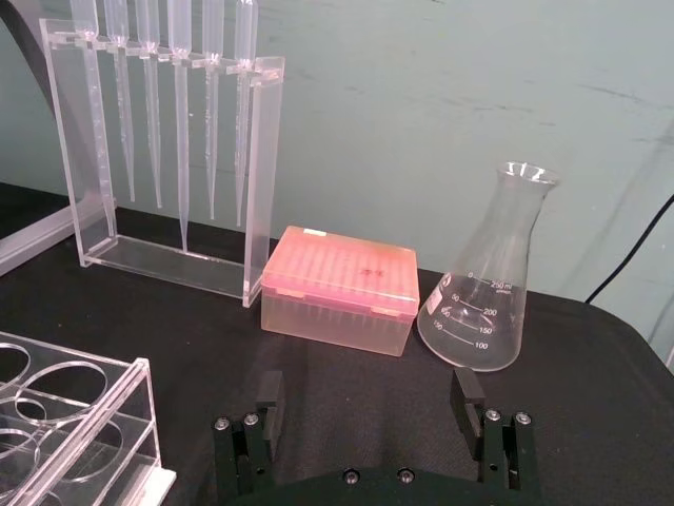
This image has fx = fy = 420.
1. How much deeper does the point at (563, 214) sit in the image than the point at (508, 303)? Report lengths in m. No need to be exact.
0.43
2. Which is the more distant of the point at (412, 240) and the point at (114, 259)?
point at (412, 240)
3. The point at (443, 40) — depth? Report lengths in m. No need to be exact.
0.61
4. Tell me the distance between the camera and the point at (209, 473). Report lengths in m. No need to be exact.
0.23
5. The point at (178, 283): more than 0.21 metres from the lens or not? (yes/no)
yes
